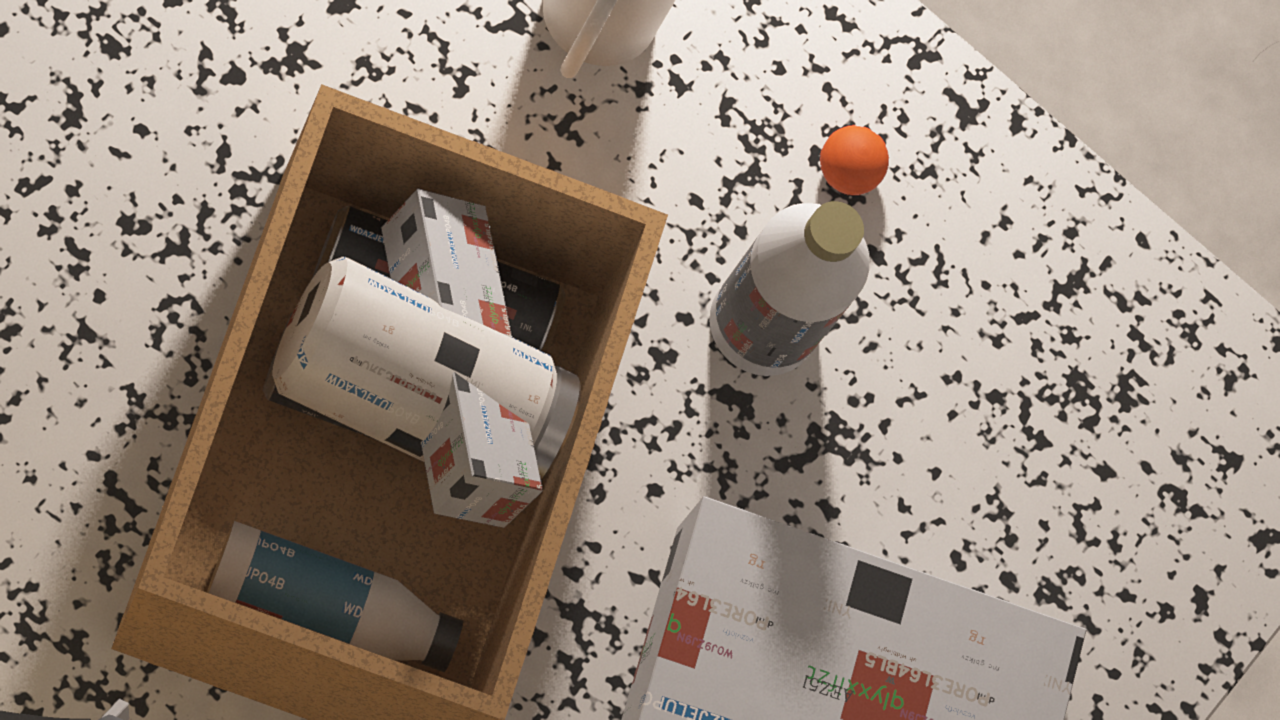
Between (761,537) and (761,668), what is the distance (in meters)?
0.074

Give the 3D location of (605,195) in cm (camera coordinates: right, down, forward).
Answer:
(-1.9, -8.9, 237.8)

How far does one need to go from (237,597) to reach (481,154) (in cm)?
27.1

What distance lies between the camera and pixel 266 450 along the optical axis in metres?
2.411

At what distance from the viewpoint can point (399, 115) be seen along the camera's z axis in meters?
2.366

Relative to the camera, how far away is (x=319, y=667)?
2.280 m

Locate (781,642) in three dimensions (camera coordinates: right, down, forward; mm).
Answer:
(76, 153, 2380)

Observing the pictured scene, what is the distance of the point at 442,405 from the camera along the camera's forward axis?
2.302 m

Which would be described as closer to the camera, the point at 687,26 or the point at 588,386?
the point at 588,386

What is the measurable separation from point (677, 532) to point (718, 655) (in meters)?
0.102

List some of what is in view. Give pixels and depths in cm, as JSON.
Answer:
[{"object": "jar", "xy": [409, 361], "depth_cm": 229.5}, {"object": "ball", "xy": [854, 160], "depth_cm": 251.1}]

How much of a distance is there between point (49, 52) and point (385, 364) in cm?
31.3

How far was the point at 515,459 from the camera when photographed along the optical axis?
2292 millimetres

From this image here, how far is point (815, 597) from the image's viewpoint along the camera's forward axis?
7.849 ft

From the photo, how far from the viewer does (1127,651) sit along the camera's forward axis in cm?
249.3

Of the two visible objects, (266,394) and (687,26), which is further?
(687,26)

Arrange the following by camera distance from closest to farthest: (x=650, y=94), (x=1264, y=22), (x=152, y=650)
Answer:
(x=152, y=650), (x=650, y=94), (x=1264, y=22)

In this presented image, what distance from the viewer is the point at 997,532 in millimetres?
2498
